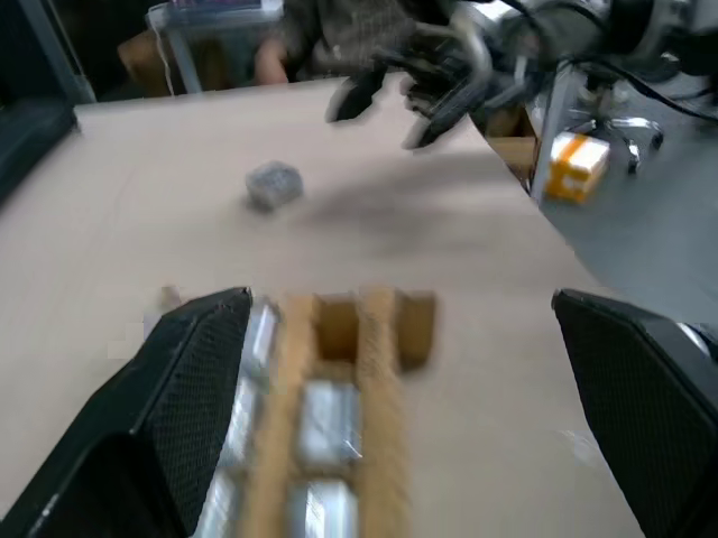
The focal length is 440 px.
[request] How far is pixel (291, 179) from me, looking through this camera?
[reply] about 402 mm
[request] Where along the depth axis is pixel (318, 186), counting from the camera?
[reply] about 415 mm
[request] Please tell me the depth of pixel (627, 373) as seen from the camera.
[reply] about 75 mm
